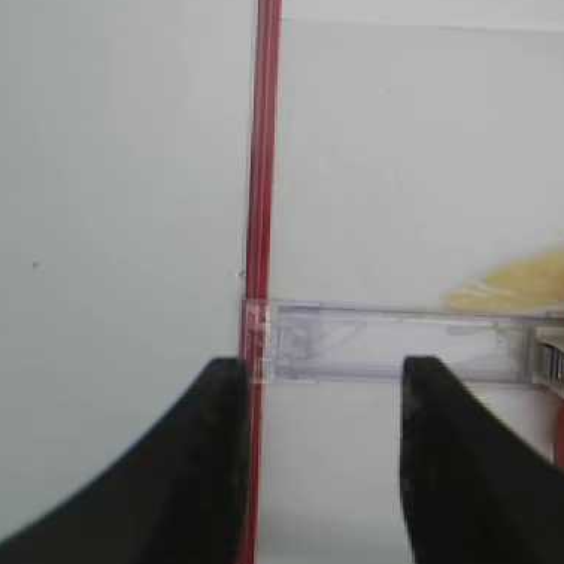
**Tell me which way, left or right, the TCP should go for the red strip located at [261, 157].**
left

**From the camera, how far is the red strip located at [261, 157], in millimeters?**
328

